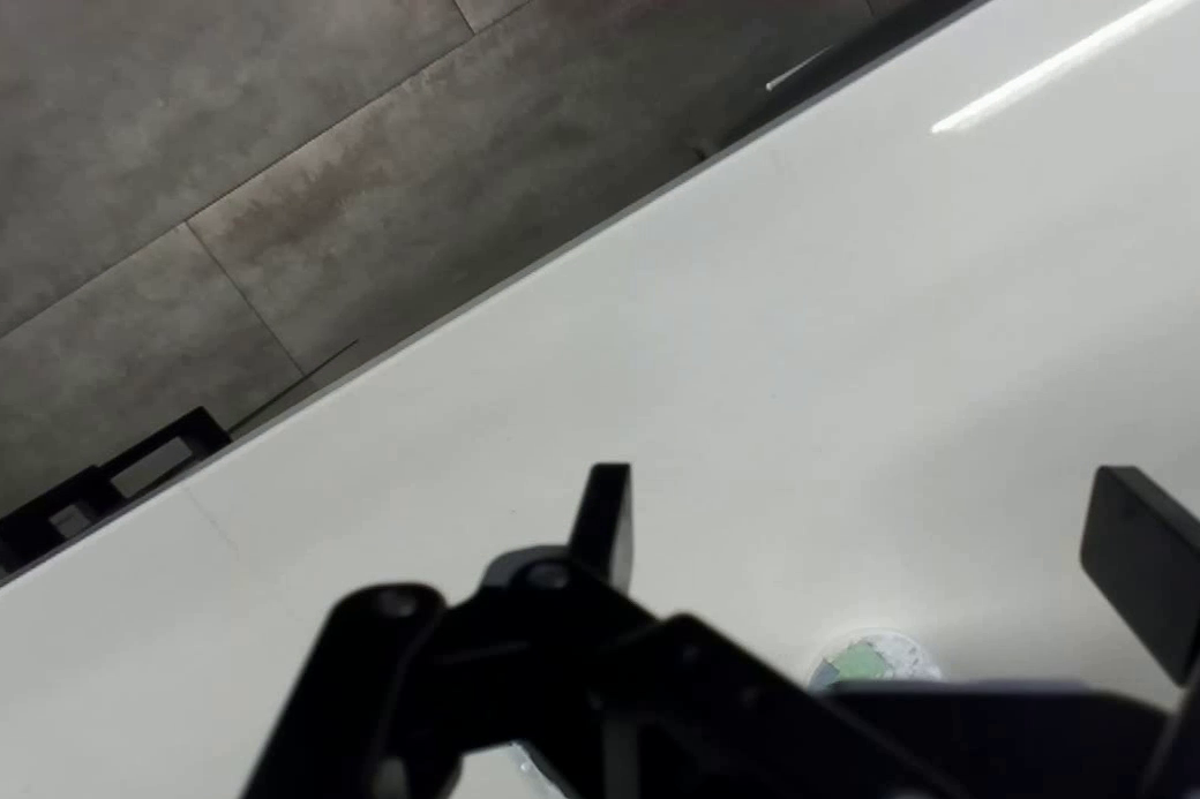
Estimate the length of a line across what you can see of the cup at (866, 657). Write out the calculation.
True size ≈ 4.8 cm
Edges: (818, 662), (925, 652)
Size in the image = √((925 − 818)² + (662 − 652)²) = 107 px
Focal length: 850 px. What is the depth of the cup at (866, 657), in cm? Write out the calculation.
Distance = focal length × true size ÷ size in the image = 850 × 4.8 ÷ 107 = 38.1 cm
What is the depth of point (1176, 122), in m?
0.315
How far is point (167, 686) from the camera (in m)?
0.370
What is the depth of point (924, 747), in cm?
8.1
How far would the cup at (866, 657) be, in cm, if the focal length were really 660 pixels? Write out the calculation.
Distance = focal length × true size ÷ size in the image = 660 × 4.8 ÷ 107 = 29.6 cm
